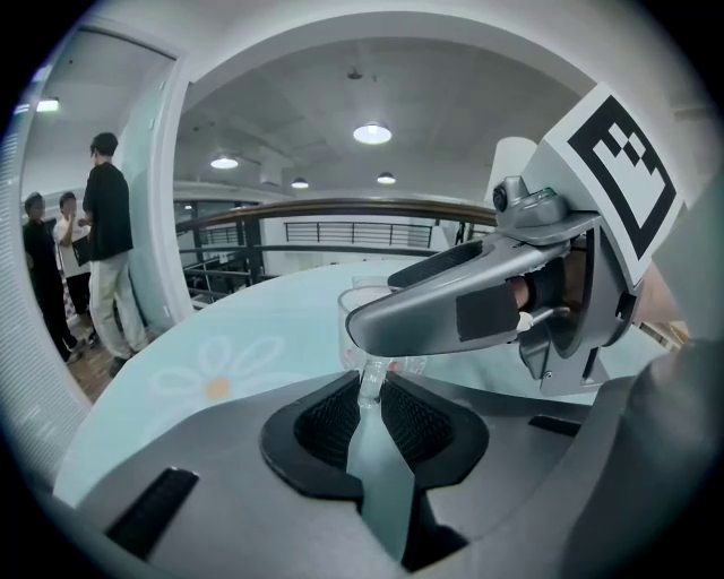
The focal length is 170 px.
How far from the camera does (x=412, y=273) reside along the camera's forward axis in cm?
15.4

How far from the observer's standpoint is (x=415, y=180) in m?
4.815

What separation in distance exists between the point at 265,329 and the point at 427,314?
18.6 centimetres

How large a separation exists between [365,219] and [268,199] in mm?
3364

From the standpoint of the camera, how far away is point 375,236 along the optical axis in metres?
5.828

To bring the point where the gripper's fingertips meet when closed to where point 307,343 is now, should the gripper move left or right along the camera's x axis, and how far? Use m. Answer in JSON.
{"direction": "left", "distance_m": 0.069}

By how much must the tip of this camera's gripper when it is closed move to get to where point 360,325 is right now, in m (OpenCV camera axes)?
(-0.011, -0.036, -0.026)

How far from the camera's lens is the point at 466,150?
139.03 inches

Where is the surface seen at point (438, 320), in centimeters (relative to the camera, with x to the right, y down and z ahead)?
(3.2, 1.4, 7.2)

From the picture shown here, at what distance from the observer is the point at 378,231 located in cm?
579.3

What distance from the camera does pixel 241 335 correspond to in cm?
16.8

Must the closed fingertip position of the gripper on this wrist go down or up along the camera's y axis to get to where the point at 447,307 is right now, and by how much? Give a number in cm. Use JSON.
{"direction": "up", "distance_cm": 4.6}

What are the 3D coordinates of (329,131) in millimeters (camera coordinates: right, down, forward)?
(-867, -3743, 3159)

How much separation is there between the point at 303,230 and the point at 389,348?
6.548 m

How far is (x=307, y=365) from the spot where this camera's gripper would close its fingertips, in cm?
6.8

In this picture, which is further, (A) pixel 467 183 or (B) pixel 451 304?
(A) pixel 467 183

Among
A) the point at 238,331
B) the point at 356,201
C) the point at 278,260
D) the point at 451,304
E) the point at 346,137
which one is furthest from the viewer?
the point at 278,260

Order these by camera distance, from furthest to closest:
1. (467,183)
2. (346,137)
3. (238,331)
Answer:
(467,183)
(346,137)
(238,331)

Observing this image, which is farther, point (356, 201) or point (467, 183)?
point (467, 183)

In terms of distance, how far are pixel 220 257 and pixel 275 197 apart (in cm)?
270.0

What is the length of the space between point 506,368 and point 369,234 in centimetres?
603.8

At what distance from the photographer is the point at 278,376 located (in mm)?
124

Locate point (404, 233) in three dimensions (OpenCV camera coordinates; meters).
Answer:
(1.349, -1.998, 5.852)

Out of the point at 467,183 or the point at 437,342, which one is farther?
the point at 467,183

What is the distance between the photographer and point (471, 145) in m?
3.267

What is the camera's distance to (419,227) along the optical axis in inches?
226.26

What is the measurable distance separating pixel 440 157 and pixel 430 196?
4.296ft
